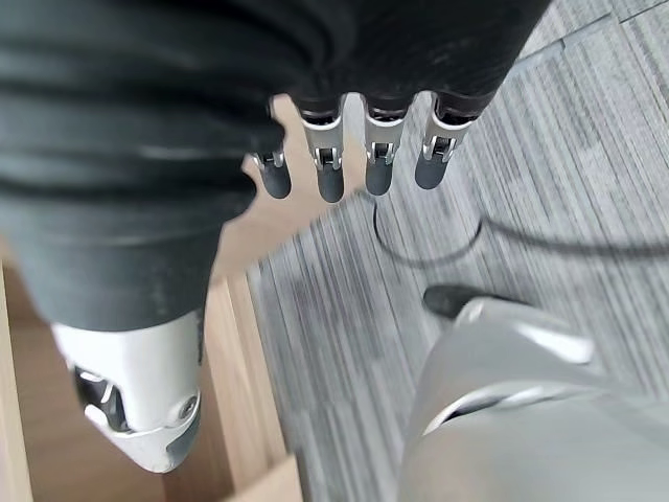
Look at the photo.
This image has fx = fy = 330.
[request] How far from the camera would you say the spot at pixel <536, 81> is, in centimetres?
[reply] 56.2 cm
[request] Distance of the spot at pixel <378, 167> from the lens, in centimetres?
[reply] 16.5 cm
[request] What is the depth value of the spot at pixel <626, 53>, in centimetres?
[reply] 50.7 cm
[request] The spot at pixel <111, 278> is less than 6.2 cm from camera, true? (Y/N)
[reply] Y
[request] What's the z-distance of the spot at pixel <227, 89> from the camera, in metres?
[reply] 0.047 m
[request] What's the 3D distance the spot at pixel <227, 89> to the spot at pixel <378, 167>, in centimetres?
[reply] 12.8 cm
